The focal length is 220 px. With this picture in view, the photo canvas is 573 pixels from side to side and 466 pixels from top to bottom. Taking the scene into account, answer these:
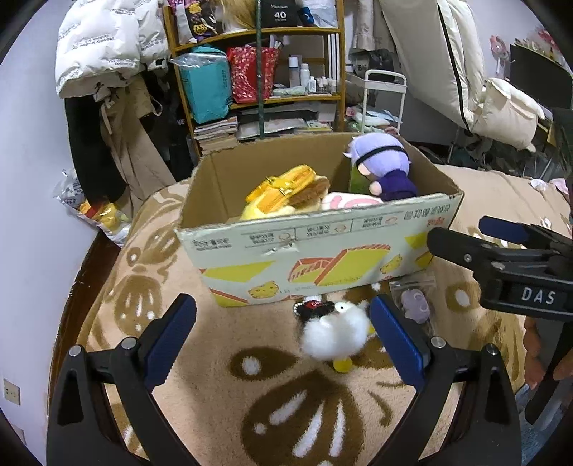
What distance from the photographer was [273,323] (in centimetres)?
20.5

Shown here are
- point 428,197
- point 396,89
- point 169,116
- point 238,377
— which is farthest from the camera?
point 169,116

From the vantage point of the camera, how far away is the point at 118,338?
200 millimetres

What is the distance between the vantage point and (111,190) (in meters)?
0.679

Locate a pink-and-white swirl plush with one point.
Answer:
[349, 203]

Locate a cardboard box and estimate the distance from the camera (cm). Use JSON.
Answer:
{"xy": [322, 247], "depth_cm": 16.4}

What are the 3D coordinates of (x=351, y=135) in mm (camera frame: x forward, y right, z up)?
(248, 85, 123)

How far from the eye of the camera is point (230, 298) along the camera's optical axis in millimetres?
201

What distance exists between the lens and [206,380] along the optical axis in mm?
168

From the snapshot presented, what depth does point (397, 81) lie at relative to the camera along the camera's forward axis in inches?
25.17

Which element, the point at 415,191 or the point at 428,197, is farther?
the point at 415,191

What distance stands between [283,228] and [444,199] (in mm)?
137

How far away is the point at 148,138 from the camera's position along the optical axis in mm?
723

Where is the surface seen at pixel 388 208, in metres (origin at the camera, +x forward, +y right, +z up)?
(0.144, 0.074, 0.018)

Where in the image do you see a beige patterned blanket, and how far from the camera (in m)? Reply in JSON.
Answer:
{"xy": [222, 405], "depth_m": 0.151}

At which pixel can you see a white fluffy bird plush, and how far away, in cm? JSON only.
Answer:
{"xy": [335, 333], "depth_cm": 15.4}

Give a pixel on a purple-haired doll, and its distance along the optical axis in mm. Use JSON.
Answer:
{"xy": [385, 169], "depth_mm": 195}

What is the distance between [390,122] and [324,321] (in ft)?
3.131

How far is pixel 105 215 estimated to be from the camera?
728mm

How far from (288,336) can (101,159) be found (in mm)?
879

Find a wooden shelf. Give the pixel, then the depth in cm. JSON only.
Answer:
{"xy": [304, 99], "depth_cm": 81.8}

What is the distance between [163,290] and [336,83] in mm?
1022

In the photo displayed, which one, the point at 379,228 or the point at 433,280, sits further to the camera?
the point at 433,280
